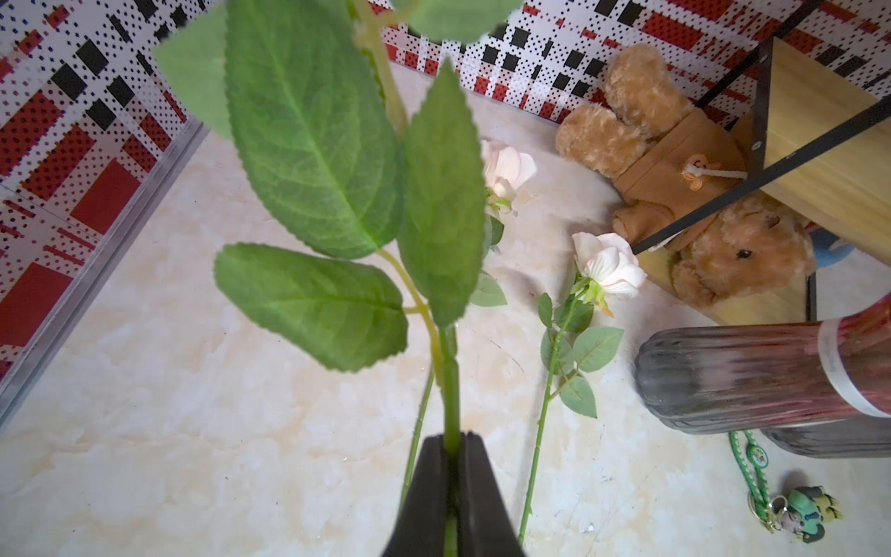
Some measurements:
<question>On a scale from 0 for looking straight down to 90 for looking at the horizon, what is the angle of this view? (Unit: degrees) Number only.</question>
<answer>23</answer>
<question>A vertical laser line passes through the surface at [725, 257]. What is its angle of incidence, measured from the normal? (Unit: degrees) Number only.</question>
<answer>74</answer>
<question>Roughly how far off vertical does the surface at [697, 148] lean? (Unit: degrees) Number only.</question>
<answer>64</answer>
